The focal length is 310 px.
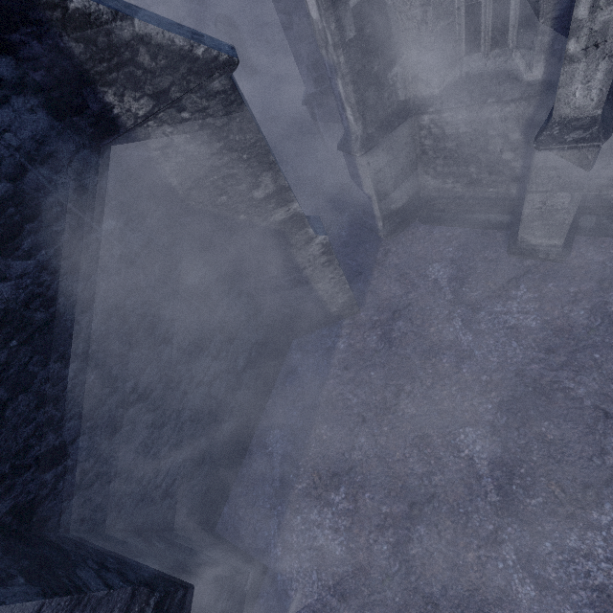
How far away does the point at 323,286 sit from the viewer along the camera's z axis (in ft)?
19.0

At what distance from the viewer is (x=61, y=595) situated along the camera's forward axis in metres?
2.45

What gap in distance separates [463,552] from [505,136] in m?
6.43

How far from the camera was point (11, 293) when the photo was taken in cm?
282

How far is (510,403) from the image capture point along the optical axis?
4637mm

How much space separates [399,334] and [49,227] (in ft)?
17.8

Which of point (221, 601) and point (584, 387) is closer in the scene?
point (221, 601)

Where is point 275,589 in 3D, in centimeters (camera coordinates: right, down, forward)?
(-46, 421, 456)

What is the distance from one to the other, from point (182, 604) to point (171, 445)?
177 centimetres

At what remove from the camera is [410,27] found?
486cm

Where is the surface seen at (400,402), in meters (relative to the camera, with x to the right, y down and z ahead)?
(1.63, 1.66, 5.28)

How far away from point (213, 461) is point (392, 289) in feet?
15.6

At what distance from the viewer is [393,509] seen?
4.52 m

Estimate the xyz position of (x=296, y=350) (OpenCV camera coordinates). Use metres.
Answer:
(-0.22, 0.96, 6.76)

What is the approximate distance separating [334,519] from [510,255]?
18.1 ft

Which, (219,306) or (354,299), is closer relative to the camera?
(219,306)

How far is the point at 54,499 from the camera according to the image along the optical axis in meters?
3.26

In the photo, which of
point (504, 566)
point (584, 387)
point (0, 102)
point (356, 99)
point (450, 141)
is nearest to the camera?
point (0, 102)

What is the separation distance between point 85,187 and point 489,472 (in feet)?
20.3

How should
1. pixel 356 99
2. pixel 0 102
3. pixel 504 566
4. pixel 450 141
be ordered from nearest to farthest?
pixel 0 102 < pixel 504 566 < pixel 356 99 < pixel 450 141

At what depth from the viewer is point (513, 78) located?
4.73 meters

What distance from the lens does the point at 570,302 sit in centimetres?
507

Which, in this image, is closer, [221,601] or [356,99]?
[221,601]
